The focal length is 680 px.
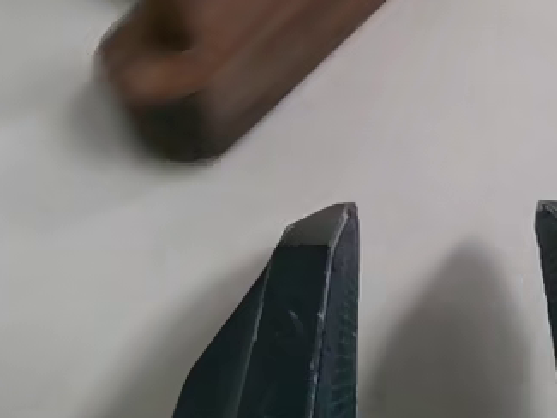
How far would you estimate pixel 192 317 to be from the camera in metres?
0.119

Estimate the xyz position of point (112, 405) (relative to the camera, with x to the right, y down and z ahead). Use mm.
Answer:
(-26, 31, 114)

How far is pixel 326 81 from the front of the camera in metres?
0.149

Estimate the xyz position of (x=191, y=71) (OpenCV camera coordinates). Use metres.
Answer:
(-0.016, -0.026, 0.129)

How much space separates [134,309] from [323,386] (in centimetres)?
6.3

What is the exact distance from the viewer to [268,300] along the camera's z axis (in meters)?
0.073

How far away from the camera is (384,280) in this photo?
0.382 feet

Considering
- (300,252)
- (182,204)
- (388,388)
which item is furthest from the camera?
(182,204)

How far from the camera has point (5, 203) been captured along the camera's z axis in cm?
13.7

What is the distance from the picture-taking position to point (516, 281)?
11.2 centimetres

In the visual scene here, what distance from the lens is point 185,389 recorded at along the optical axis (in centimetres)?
6.7

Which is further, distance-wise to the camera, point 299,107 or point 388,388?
point 299,107

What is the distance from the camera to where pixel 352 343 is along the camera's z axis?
3.32 inches

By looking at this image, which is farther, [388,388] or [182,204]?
[182,204]

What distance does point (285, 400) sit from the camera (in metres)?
0.063

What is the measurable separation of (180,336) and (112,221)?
2.8 centimetres

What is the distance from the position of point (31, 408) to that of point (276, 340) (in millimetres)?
63

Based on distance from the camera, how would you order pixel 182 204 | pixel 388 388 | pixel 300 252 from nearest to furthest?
1. pixel 300 252
2. pixel 388 388
3. pixel 182 204

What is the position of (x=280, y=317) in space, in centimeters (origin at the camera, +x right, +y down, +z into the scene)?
(0.0, 1.1, 7.1)
